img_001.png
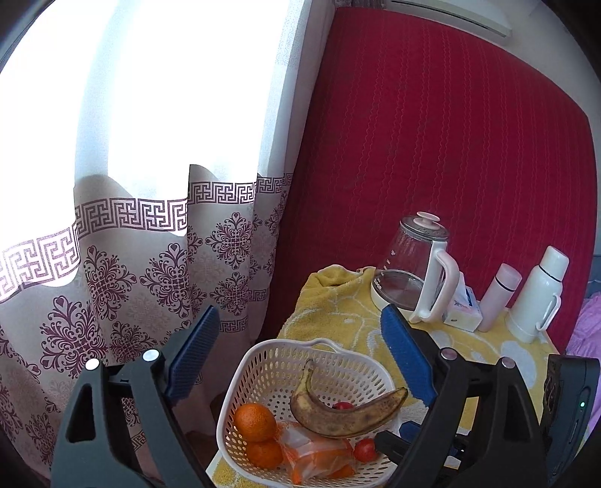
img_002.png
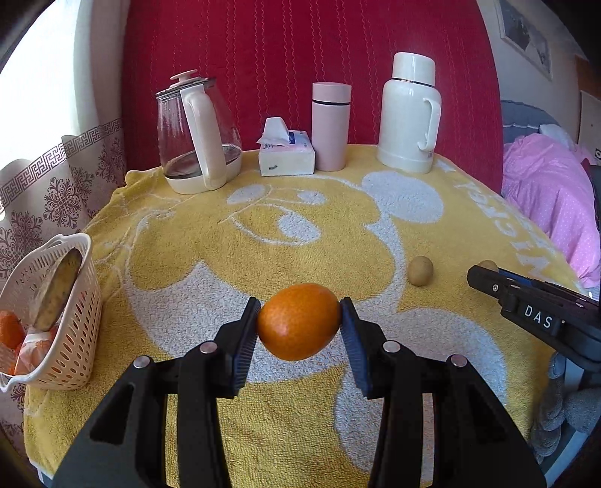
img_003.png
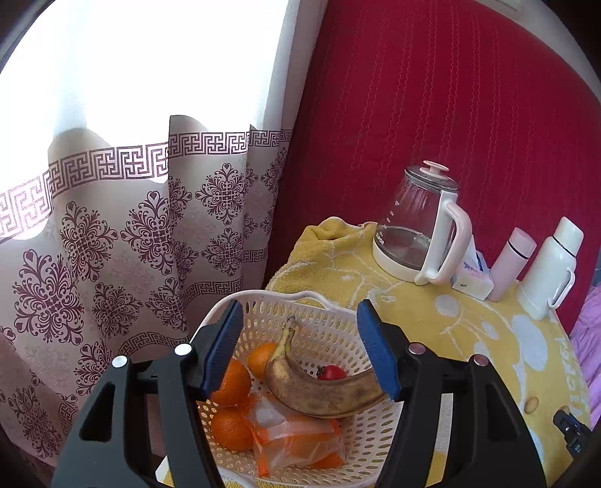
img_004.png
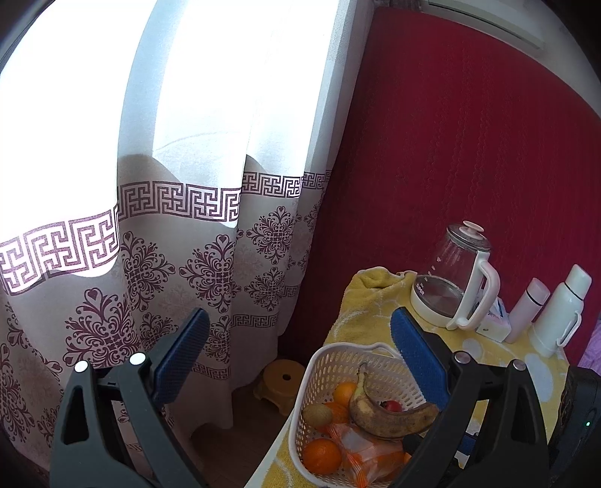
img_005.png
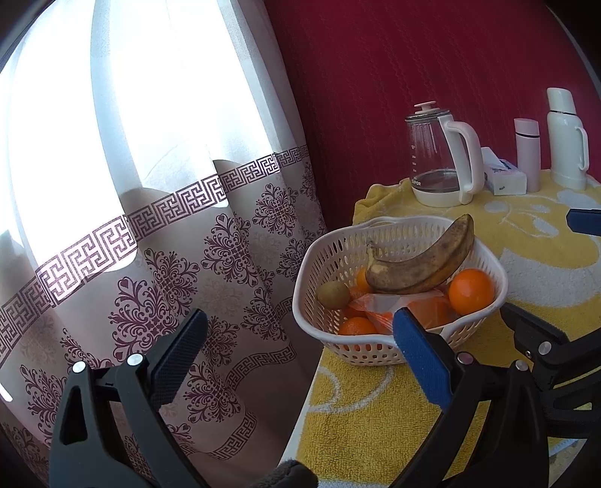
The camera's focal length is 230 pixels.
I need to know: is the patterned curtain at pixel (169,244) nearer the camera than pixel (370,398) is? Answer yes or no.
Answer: no
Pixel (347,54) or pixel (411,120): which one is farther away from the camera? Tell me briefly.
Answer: Pixel (347,54).
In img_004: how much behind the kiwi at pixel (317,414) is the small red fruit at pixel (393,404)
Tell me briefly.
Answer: Close to 1.6 inches.
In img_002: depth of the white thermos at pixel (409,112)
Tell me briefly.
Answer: Maybe 13.0 inches.
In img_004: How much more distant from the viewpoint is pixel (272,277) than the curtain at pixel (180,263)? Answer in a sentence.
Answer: Pixel (272,277) is 10.3 inches farther back.
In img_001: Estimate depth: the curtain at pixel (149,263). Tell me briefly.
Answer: Depth: 12.7 inches.
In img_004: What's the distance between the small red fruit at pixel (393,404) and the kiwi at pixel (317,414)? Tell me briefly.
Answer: Around 4.3 inches.
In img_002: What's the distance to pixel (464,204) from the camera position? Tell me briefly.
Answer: Maybe 11.9 inches.
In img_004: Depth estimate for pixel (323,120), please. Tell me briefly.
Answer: Around 23.1 inches.
